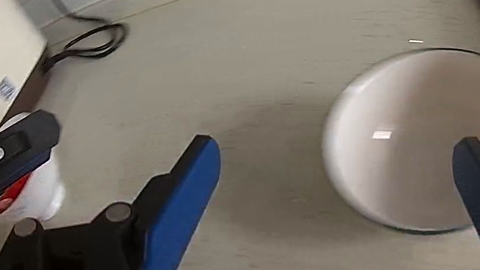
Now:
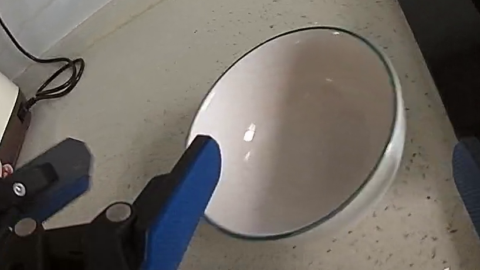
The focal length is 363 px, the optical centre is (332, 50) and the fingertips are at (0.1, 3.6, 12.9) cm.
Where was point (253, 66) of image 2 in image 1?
[393, 73]
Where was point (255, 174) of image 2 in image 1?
[381, 170]
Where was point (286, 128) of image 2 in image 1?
[410, 135]
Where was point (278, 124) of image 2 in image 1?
[403, 129]
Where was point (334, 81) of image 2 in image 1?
[472, 101]
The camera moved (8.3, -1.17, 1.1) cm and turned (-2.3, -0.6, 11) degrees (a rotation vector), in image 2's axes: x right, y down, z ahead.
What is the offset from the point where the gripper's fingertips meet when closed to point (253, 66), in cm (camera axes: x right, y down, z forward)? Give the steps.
In image 1: (393, 73)
Lens distortion: small
Without the rotation = (393, 73) rotated by (2.3, 0.6, -11) degrees = (399, 46)
Shift in x = 399 − 253 = 146 px
Pixels from centre = 399 − 332 = 67 px
Depth = (focal length × move right − pixels from centre × move ahead) ÷ shift = (363 × 8.3 − 67 × 1.1) ÷ 146 = (3012.9 − 73.7) ÷ 146 = 2939.2 ÷ 146 = 20.1 cm
Right of the camera = (x − centre x) × depth ÷ focal length = (253 − 332) × 20.1 ÷ 363 = -4.4 cm
Down from the camera = (y − centre y) × depth ÷ focal length = (66 − 50) × 20.1 ÷ 363 = 0.9 cm
From the fingertips = (right, down, depth) − fingertips = (-4.4, 0.9, 20.1) − (0.1, 3.6, 12.9) = (-4.5, -2.7, 7.2) cm
Between the fingers? no
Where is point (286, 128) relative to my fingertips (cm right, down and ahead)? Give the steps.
In image 1: (410, 135)
Lens distortion: small
Without the rotation = (410, 135) rotated by (2.3, 0.6, -11) degrees = (427, 103)
Shift in x = 427 − 286 = 141 px
Pixels from centre = 427 − 332 = 95 px
Depth = (focal length × move right − pixels from centre × move ahead) ÷ shift = (363 × 8.3 − 95 × 1.1) ÷ 141 = (3012.9 − 104.5) ÷ 141 = 2908.4 ÷ 141 = 20.6 cm
Right of the camera = (x − centre x) × depth ÷ focal length = (286 − 332) × 20.6 ÷ 363 = -2.6 cm
Down from the camera = (y − centre y) × depth ÷ focal length = (128 − 50) × 20.6 ÷ 363 = 4.4 cm
From the fingertips = (right, down, depth) − fingertips = (-2.6, 4.4, 20.6) − (0.1, 3.6, 12.9) = (-2.7, 0.8, 7.7) cm
Between the fingers? no
